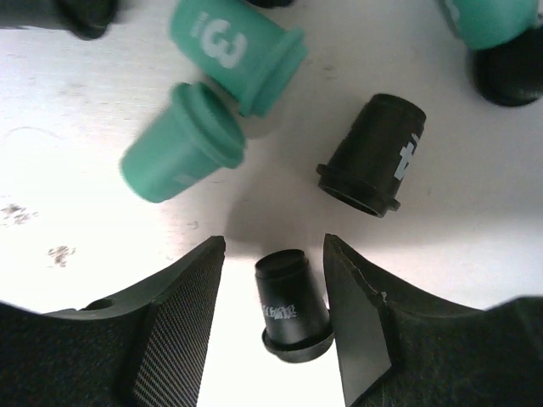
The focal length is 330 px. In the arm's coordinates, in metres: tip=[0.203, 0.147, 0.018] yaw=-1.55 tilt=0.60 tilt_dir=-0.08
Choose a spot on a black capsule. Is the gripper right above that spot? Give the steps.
Black capsule: at (292, 305)
Going straight down, the gripper lands at: (260, 235)
Offset right in the image ≈ 0.013 m
Offset up in the image ≈ -0.018 m
Image right, in the arm's axes = (cos(yaw), sin(yaw)) = (cos(-1.55), sin(-1.55)) = (0.021, -1.000)
Image up, in the arm's axes = (-sin(yaw), cos(yaw)) = (1.000, 0.021)
Move = offset right × image right + offset up × image up = 0.013 × (0.021, -1.000) + (-0.018) × (1.000, 0.021) = (-0.018, -0.013) m
Target = tip + move = (0.203, 0.147) + (-0.018, -0.013) = (0.185, 0.134) m
Length of the move = √((-0.018)² + (-0.013)²) = 0.022 m
Lined up (within 0.02 m)? 0.022 ≥ 0.02, so no
